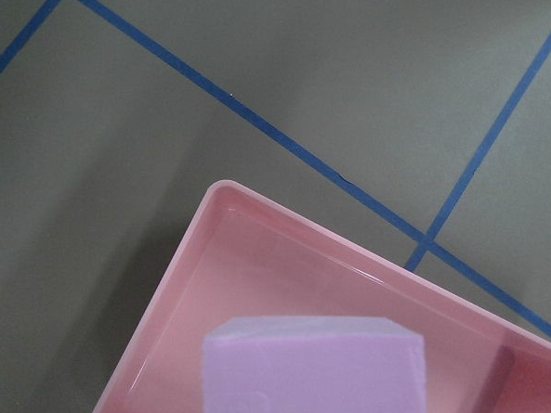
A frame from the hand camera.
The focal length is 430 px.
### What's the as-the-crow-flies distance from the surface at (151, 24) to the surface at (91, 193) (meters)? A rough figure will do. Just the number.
0.16

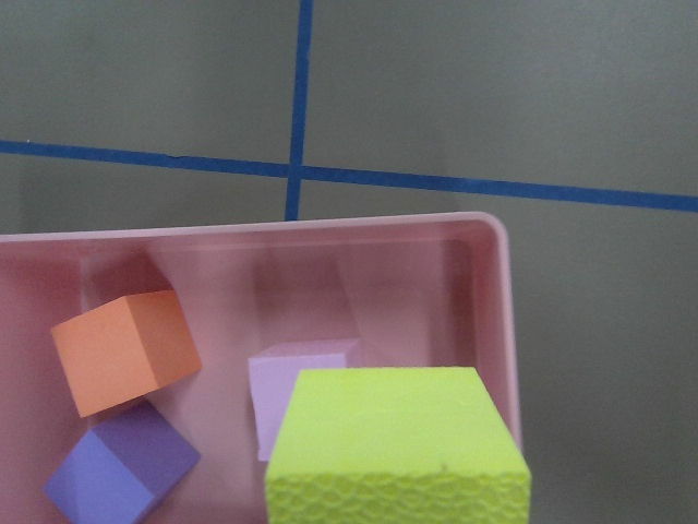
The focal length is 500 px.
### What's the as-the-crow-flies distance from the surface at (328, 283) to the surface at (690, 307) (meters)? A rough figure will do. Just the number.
0.24

